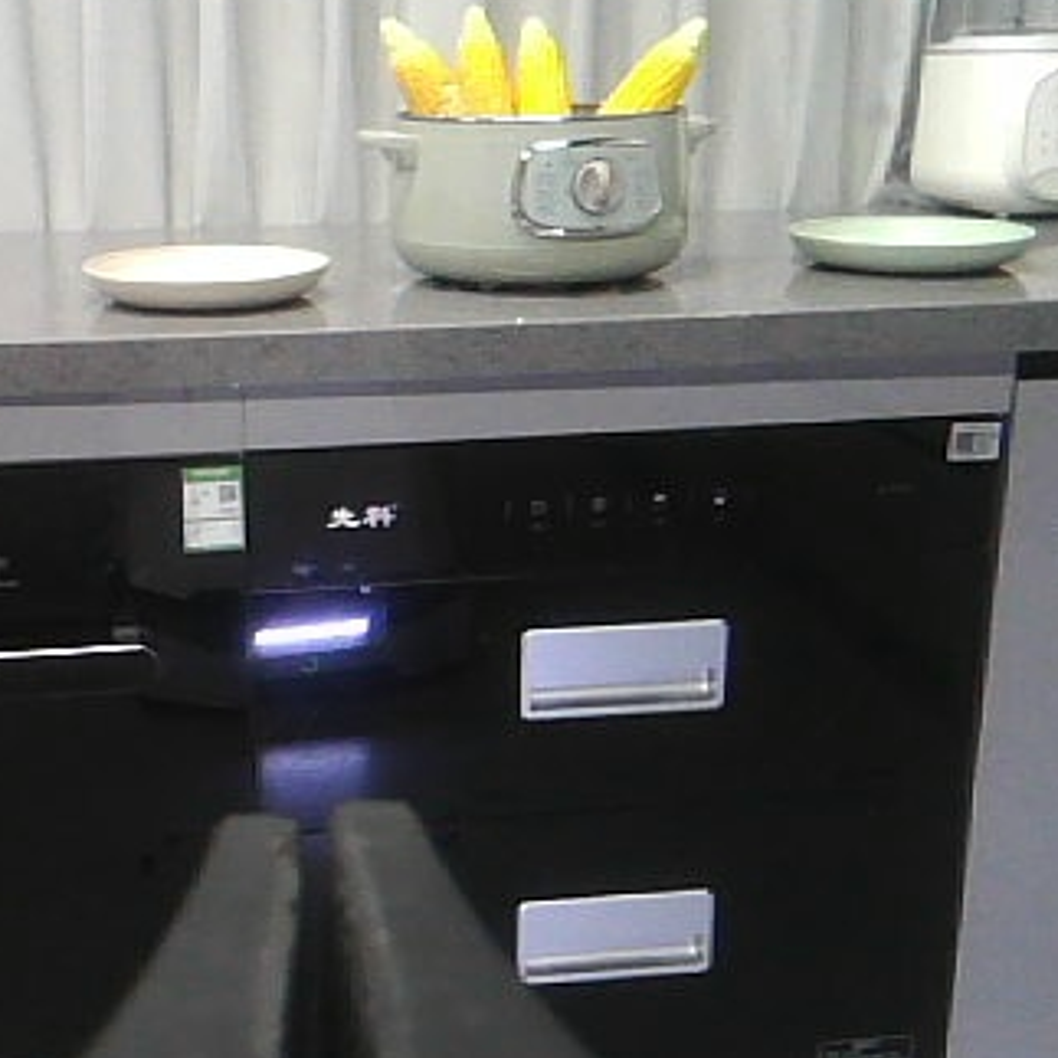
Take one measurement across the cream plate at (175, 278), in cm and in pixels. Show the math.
Real size ~ 17.9 cm
Opposite edges: (86, 278), (322, 278)
Size in the image = 322 - 86 = 236 px
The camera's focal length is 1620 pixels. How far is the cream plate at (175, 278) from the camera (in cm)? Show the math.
Depth = focal length * real size / size in the image = 1620 * 17.9 / 236 = 122.9 cm
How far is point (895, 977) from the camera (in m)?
1.368
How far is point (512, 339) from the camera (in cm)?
115.8
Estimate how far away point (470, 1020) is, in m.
0.086
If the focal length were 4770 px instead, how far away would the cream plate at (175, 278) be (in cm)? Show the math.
Depth = focal length * real size / size in the image = 4770 * 17.9 / 236 = 361.8 cm
